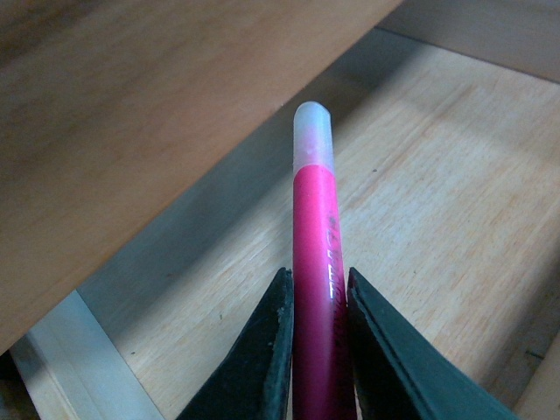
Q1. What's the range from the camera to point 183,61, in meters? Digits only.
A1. 0.101

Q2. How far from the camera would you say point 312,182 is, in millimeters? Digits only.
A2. 121

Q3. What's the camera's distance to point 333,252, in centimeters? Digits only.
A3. 10.5

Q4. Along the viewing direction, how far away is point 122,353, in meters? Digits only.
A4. 0.221

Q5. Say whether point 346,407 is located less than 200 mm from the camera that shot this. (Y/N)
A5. Y

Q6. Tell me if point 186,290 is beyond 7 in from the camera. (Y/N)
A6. Y

